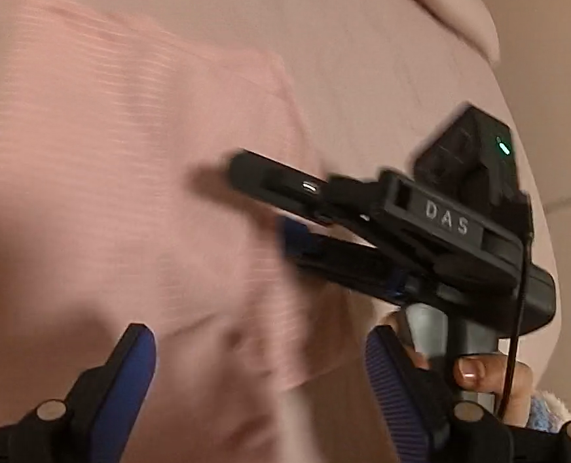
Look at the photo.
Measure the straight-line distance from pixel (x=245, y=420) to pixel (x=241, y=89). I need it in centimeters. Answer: 21.1 cm
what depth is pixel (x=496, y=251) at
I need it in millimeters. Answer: 167 mm
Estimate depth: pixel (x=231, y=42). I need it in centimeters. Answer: 28.2 cm
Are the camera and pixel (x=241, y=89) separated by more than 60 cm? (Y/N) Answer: N
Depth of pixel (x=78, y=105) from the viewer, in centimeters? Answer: 19.4 cm
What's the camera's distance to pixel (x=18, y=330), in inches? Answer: 6.0 in
